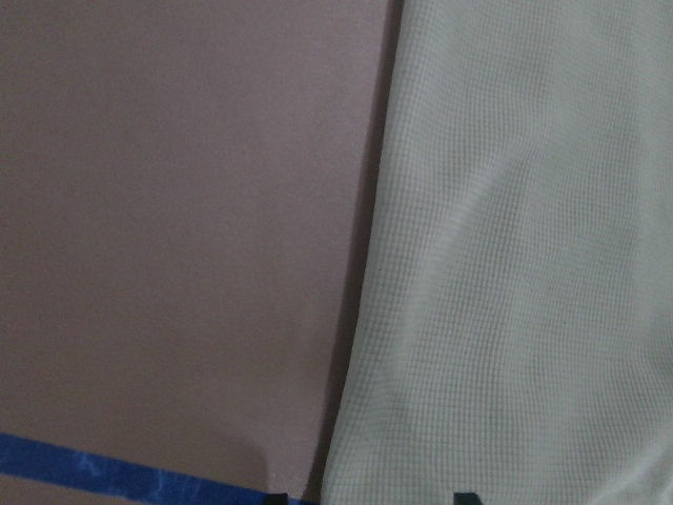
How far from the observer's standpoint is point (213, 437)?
15.1cm

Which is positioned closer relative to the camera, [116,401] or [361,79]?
[116,401]

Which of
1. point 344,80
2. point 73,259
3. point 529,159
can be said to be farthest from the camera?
point 529,159

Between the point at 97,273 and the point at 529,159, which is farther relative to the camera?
the point at 529,159

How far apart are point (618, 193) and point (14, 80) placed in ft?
0.751

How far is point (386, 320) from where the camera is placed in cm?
16.6

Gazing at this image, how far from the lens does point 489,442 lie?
0.181 meters

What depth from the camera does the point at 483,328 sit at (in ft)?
0.607

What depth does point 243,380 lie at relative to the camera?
0.155 meters

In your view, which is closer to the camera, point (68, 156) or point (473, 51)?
point (68, 156)

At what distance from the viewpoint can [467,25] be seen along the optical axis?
0.618 ft

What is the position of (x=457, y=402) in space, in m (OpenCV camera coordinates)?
(0.044, 0.054, 0.178)

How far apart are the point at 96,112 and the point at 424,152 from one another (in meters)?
0.107

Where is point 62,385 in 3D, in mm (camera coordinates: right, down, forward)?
(-76, 36, 135)

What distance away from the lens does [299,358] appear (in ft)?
0.531

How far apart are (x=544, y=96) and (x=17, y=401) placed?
0.698ft

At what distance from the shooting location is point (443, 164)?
179 millimetres

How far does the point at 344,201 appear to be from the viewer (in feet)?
0.556

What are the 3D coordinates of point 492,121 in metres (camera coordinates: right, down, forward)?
(0.060, -0.052, 0.190)

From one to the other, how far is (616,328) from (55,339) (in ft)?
0.699

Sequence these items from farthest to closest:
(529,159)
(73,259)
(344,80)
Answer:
(529,159) > (344,80) > (73,259)

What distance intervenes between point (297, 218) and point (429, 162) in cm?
5.3

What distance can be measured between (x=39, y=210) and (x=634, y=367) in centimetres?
23.2
